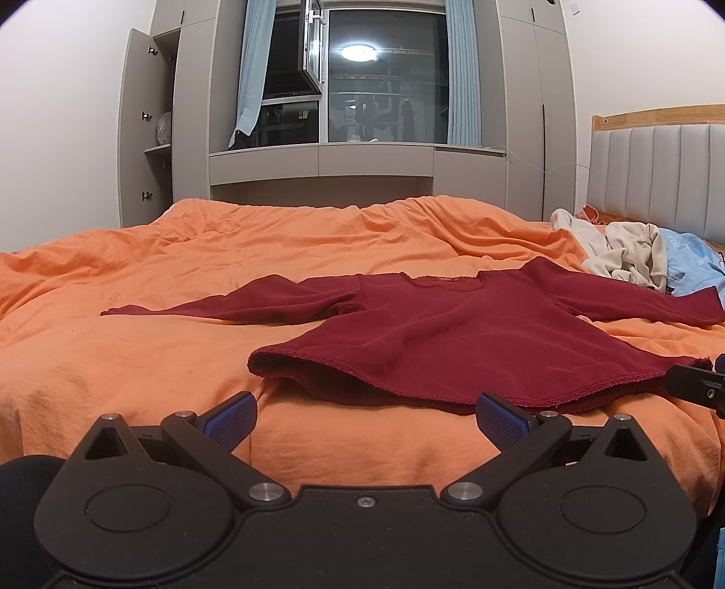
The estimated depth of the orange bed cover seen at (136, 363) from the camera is 22.4 cm.
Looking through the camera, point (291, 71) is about 208.7 cm away.
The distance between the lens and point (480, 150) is 183.2 cm.
